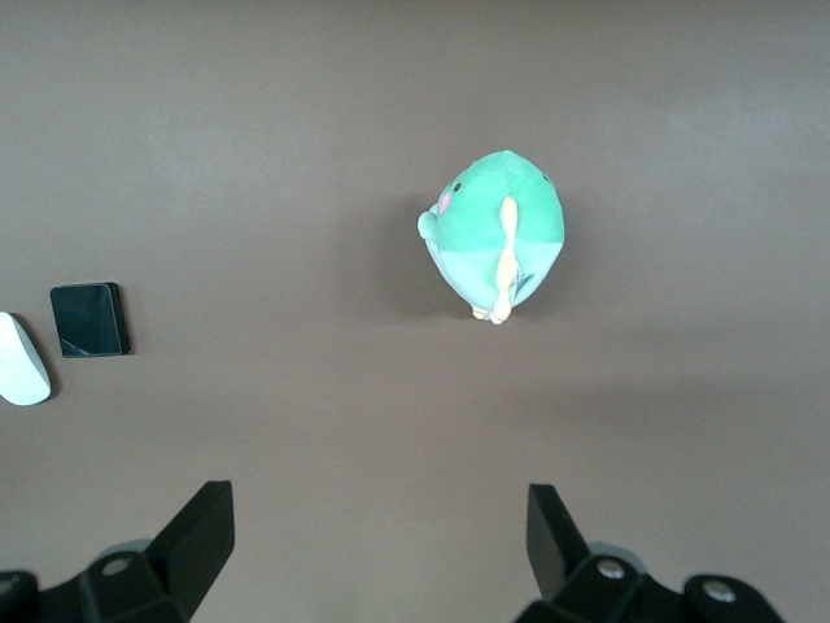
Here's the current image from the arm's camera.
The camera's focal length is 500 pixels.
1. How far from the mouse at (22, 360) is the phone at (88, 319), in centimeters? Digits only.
10
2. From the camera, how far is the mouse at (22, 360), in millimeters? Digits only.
585
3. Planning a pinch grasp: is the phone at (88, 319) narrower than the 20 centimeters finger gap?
yes
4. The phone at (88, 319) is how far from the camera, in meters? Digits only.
0.57
